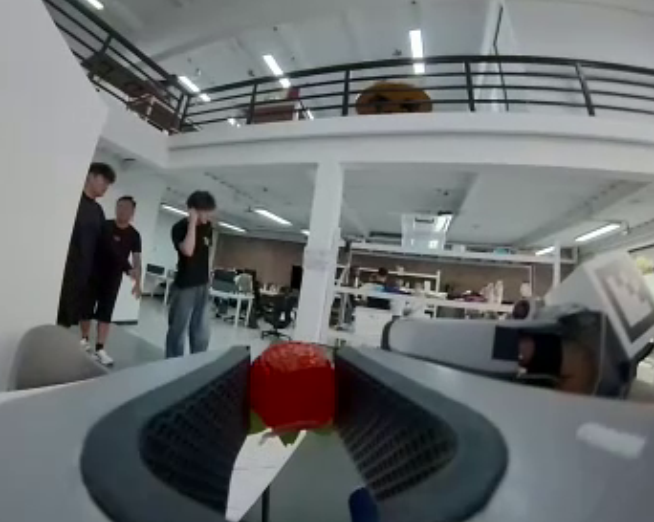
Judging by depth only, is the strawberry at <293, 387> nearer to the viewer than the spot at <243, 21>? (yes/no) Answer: yes
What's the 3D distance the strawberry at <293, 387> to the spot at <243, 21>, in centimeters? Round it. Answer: approximately 518 cm
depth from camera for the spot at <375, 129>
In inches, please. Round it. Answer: approximately 100 in
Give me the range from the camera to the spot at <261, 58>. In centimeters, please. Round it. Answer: approximately 534 cm
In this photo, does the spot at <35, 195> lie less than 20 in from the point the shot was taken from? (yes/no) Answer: no
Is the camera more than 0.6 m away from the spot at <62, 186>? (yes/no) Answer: yes
